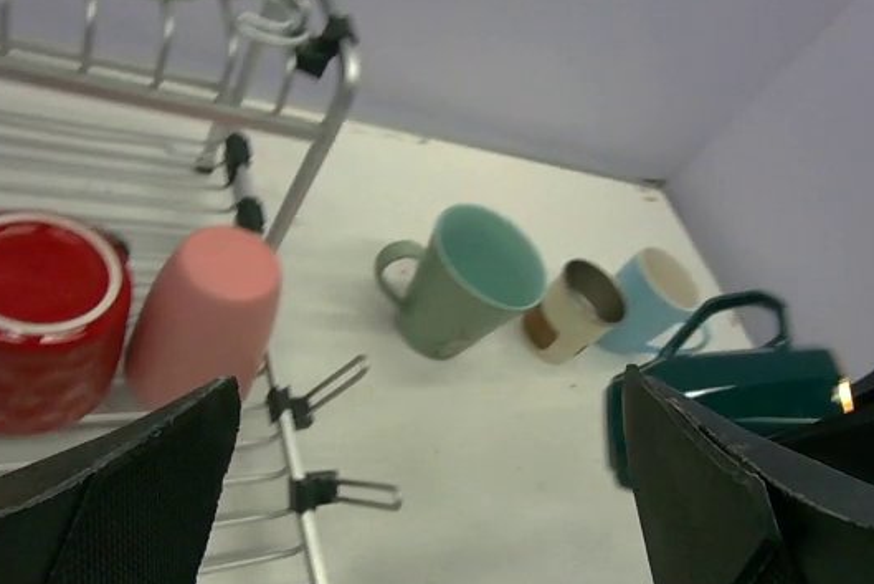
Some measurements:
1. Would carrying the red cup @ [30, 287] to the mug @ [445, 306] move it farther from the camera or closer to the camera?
farther
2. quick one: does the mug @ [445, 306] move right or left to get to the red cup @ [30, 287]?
left
